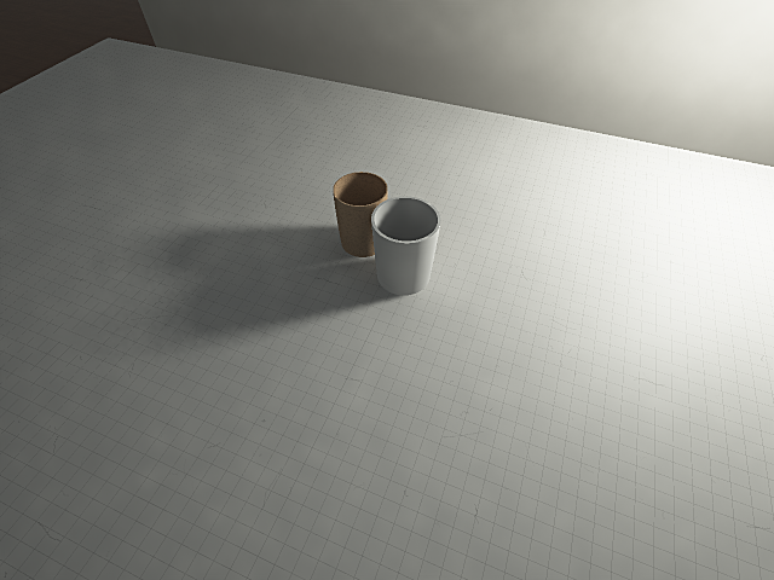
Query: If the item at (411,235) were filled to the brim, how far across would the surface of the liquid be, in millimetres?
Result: 68
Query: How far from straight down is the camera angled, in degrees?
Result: 39
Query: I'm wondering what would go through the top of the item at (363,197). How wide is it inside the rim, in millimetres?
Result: 61
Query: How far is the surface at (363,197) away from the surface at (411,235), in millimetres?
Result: 84
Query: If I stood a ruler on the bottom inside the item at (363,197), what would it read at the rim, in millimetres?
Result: 80
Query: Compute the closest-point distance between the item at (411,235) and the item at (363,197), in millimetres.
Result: 9
